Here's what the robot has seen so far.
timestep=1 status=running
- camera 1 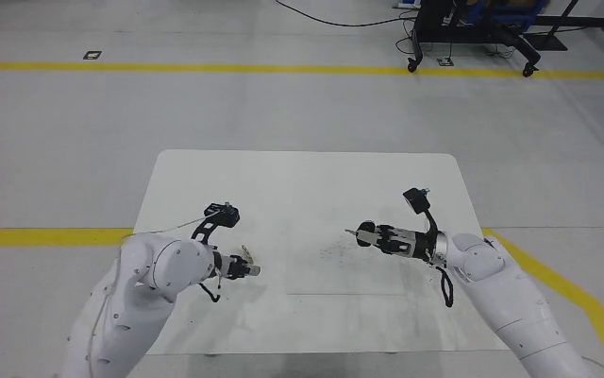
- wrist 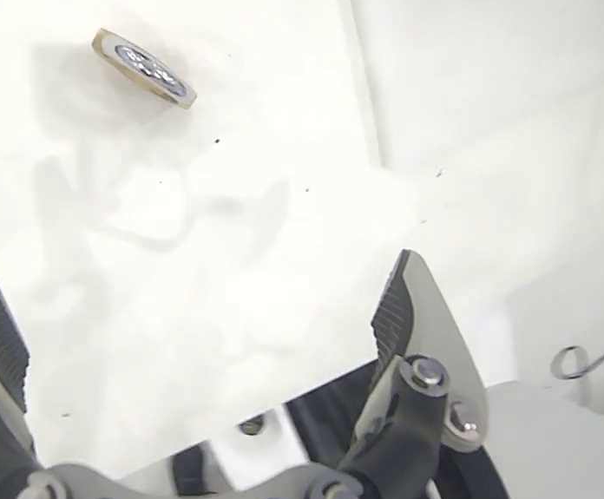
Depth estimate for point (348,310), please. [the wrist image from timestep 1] The camera is 283mm from point (348,310).
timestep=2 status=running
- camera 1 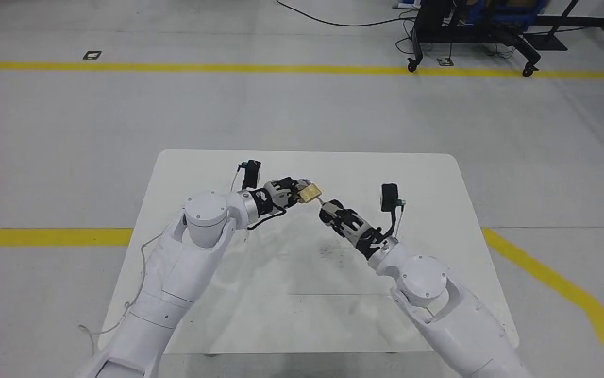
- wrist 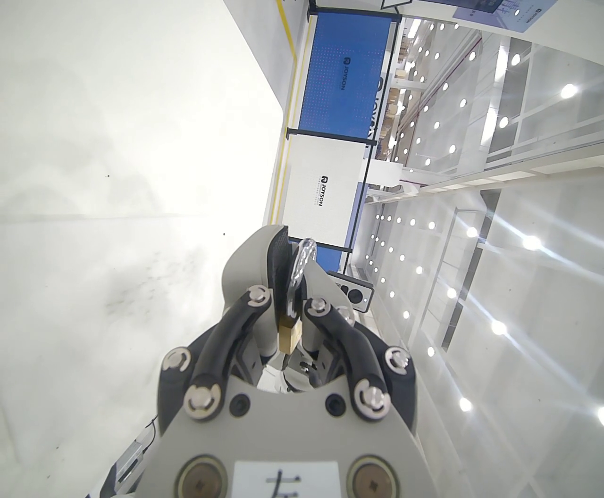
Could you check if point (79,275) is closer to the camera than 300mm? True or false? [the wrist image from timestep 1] True.
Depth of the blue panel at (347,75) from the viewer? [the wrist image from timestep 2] Roughly 2558mm.
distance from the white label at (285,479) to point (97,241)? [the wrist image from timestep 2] Roughly 221mm.
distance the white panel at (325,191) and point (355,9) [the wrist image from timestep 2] 2040mm
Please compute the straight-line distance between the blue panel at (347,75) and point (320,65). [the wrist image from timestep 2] About 335mm.
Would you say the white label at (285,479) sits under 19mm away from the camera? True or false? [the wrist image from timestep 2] False.
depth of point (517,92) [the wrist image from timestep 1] Roughly 262mm.
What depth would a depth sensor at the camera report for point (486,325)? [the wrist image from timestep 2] It's 4253mm away.
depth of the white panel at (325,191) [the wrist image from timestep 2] Roughly 2972mm from the viewpoint.
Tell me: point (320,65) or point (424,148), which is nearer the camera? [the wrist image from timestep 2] Should be point (320,65).
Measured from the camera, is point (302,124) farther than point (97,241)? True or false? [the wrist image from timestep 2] True.
